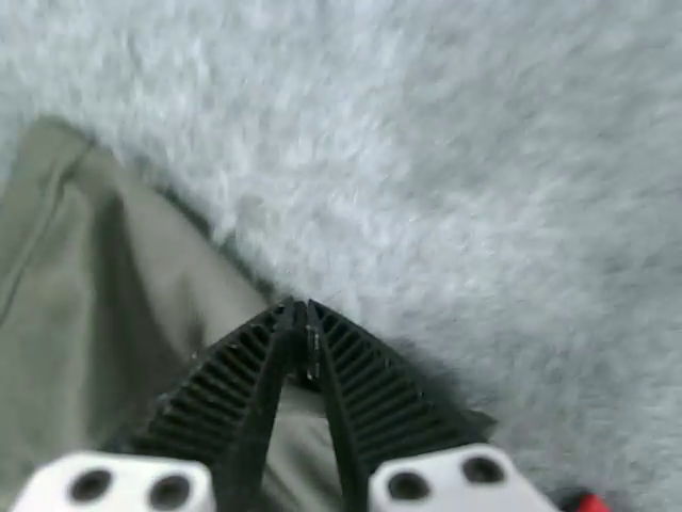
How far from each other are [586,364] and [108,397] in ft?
0.55

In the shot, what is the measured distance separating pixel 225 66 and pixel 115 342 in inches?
3.73

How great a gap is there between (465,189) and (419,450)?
92mm

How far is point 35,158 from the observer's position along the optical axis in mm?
151

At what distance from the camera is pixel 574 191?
5.94 inches

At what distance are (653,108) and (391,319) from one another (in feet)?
0.34

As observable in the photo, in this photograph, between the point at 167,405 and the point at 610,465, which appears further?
the point at 610,465

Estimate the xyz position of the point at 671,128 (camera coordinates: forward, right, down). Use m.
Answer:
(0.142, 0.099, -0.035)

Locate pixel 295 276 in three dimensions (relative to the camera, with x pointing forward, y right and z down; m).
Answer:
(0.170, -0.014, 0.010)

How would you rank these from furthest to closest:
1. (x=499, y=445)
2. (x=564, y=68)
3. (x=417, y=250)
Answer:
(x=499, y=445) → (x=417, y=250) → (x=564, y=68)

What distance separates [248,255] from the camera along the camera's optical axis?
168mm

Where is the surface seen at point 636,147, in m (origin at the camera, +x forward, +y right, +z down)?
(0.144, 0.090, -0.030)

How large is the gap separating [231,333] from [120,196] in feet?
0.22

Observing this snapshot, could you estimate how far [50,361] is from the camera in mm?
161

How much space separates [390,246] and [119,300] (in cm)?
9.0

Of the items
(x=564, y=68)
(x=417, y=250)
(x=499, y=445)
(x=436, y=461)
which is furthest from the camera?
(x=499, y=445)

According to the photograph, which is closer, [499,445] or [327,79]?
[327,79]

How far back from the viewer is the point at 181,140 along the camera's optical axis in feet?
0.50

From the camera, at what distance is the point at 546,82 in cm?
13.8

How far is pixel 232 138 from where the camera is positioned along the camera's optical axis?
15.1cm

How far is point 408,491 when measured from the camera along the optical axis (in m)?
0.08

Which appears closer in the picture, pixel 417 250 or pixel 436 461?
pixel 436 461

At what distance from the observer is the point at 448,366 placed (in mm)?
183
